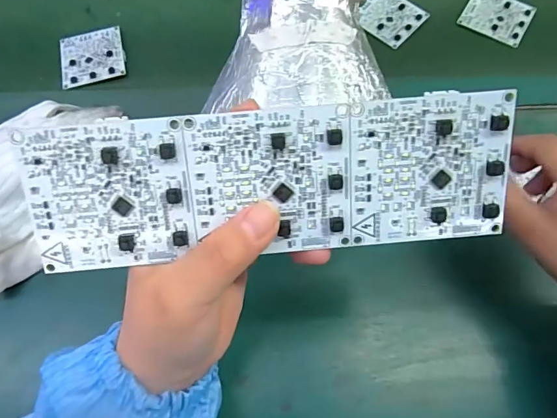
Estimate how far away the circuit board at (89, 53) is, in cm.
46.5
